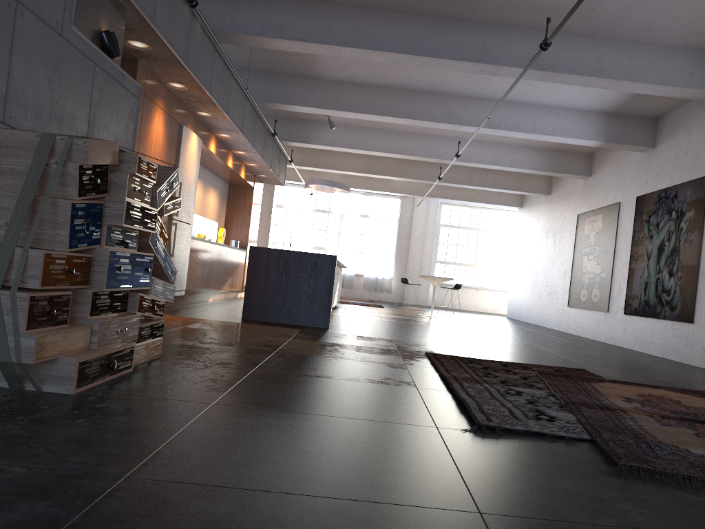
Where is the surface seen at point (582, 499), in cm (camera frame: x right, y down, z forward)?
(72, 78, 215)

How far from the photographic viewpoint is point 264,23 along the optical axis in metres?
7.38

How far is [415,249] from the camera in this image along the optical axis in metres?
21.6

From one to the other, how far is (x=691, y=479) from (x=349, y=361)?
2939mm

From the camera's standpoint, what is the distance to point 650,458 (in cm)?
272

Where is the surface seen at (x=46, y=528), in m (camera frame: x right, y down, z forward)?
(-0.80, 0.61, 1.47)

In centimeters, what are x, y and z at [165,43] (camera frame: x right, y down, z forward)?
(-202, -222, 578)

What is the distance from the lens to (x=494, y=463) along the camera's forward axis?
2472 mm

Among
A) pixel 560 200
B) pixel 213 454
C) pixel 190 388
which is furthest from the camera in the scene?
pixel 560 200

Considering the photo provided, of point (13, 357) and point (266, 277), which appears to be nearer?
point (13, 357)

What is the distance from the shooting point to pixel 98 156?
3.06m

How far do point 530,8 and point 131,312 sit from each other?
5.63m

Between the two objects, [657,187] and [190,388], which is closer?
[190,388]

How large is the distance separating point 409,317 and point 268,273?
555 centimetres

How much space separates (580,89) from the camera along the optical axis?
939 centimetres

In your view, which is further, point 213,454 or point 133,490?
point 213,454

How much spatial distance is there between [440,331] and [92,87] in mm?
6462

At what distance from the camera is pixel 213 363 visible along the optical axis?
418 centimetres

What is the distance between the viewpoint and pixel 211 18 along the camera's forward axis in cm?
736

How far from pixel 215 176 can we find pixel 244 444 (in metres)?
10.5

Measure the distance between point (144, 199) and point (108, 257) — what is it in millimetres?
518

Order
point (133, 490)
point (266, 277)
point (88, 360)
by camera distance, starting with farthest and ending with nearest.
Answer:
point (266, 277), point (88, 360), point (133, 490)

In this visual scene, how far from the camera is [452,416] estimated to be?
3308 mm
